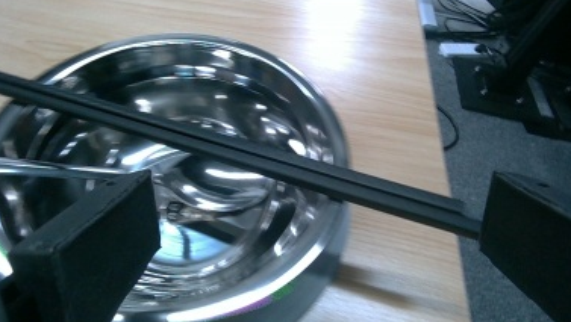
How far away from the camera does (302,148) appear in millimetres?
158

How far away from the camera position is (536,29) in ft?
3.583

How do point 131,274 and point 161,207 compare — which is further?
point 161,207

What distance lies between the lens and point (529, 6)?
51.96 inches

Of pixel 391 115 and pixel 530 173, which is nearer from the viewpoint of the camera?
pixel 391 115

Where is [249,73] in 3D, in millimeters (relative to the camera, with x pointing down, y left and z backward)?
(-45, 19, -170)

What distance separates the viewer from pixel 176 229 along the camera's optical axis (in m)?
0.154

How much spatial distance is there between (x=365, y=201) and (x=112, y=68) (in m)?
0.131

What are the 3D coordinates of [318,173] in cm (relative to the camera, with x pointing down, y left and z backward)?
(0.4, -1.2, -11.9)

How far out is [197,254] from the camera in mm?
148

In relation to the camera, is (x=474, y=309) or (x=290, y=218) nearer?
(x=290, y=218)

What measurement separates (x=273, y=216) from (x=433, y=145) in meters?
0.126

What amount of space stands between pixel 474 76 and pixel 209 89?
1447 millimetres

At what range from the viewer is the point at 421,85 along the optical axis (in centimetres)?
24.9

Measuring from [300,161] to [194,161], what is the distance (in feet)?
0.210

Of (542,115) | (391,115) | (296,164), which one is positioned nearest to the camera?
(296,164)

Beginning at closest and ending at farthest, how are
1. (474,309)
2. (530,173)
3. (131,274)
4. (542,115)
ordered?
(131,274), (474,309), (530,173), (542,115)

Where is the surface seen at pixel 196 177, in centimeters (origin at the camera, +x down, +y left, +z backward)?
(0.8, 4.3, -15.7)

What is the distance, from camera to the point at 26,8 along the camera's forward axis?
0.799 feet

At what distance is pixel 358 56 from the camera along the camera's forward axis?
260 millimetres

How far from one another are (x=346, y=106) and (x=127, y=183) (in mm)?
173

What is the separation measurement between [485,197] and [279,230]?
3.490 feet

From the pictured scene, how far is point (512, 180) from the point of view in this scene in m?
0.080
